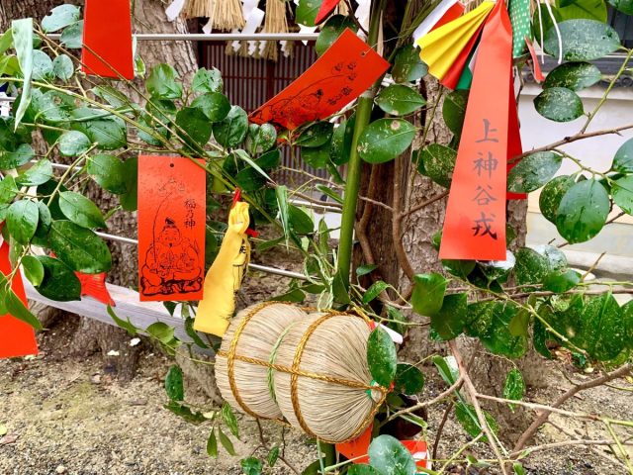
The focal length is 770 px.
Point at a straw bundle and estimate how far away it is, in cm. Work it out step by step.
Position in the image: (326, 377)
Edges: (320, 314), (332, 441)
Size in the image = sqrt((332 - 320)^2 + (441 - 314)^2) = 128 px
Real size ≈ 13.4 cm
Distance = focal length * real size / size in the image = 770 * 13.4 / 128 = 80.6 cm
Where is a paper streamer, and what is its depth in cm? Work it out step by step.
Position in the image: (171, 228)
Edges: (169, 156), (171, 300)
Size in the image = sqrt((171 - 169)^2 + (300 - 156)^2) = 144 px
Real size ≈ 16.7 cm
Distance = focal length * real size / size in the image = 770 * 16.7 / 144 = 89.3 cm
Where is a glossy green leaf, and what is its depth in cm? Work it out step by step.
Position in the image: (582, 40)
Edges: (544, 42), (619, 39)
Size in the image = sqrt((619 - 544)^2 + (42 - 39)^2) = 75 px
Real size ≈ 7.0 cm
Distance = focal length * real size / size in the image = 770 * 7.0 / 75 = 71.9 cm
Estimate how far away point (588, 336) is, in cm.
70.6
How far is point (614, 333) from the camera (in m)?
0.685
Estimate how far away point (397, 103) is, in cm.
82.3
